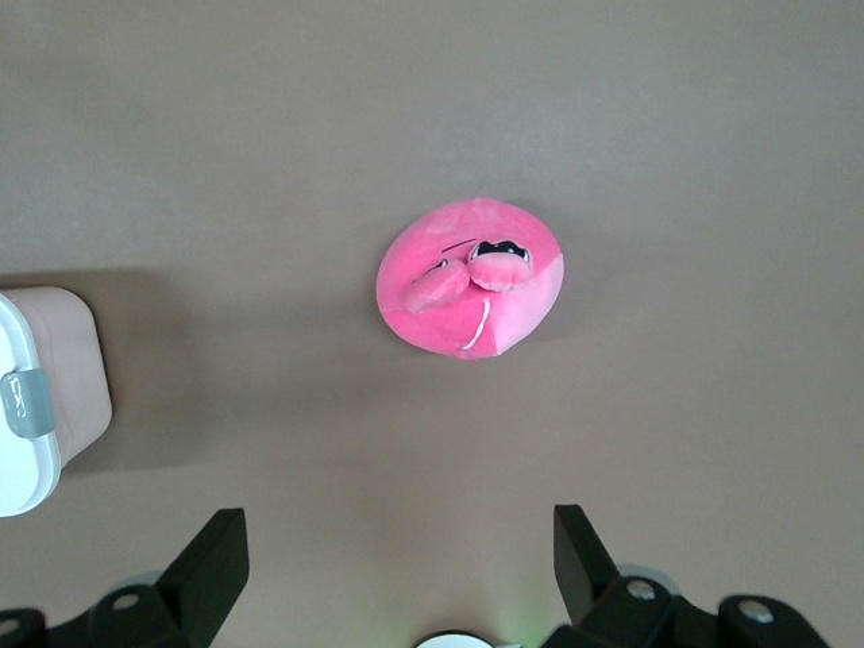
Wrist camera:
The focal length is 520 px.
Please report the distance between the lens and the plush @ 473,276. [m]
It's roughly 0.438 m from the lens.

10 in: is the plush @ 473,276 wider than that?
No

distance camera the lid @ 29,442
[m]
Its depth is about 0.504 m.

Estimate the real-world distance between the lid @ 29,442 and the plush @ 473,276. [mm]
About 459 mm, straight-line.

